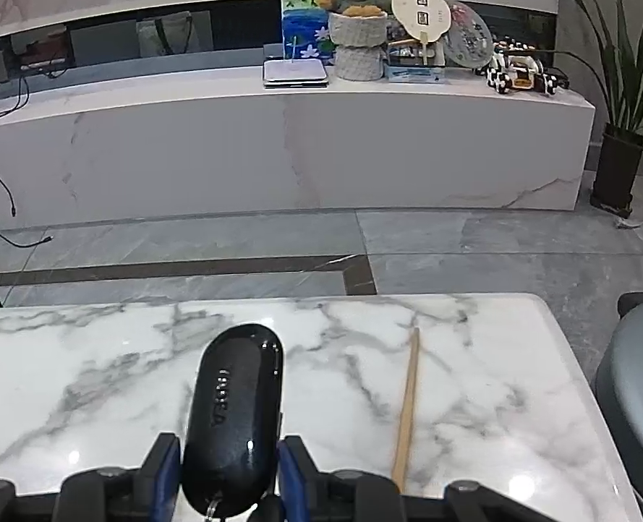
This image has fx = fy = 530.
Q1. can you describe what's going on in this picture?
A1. a gripper is at a white marble-patterned table, with a shiny black key fob between its jaws and a thin wooden stick lying nearby. behind it there's a grey tiled floor and a long low white cabinet with assorted items on top, plus a potted plant off to the right.

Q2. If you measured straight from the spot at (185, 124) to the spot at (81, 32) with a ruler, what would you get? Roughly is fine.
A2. Roughly 0.5 m.

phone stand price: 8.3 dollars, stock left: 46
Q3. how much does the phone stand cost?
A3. the phone stand costs 8.3 dollars.

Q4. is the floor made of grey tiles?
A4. yes, grey tiles

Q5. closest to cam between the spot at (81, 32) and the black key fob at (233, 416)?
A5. The nearer one is the black key fob at (233, 416).

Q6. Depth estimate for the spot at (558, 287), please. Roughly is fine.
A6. The depth is 1.1 m.

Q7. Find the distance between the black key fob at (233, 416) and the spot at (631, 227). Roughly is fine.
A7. I'd say 1.5 m.

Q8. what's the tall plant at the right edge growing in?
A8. it's in a dark pot standing on the floor.

